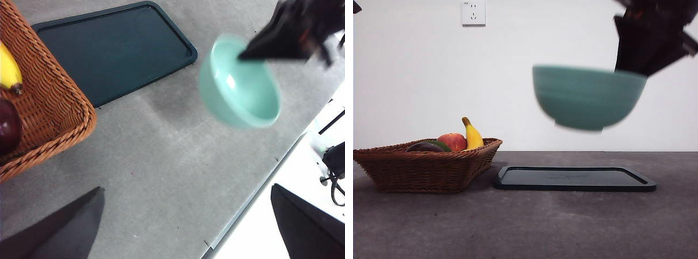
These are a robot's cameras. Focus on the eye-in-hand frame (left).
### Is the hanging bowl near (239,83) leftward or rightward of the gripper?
right

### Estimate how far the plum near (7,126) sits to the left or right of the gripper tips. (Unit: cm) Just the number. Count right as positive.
-19.0

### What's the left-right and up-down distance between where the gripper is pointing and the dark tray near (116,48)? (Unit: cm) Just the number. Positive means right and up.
(-12.7, 4.3)

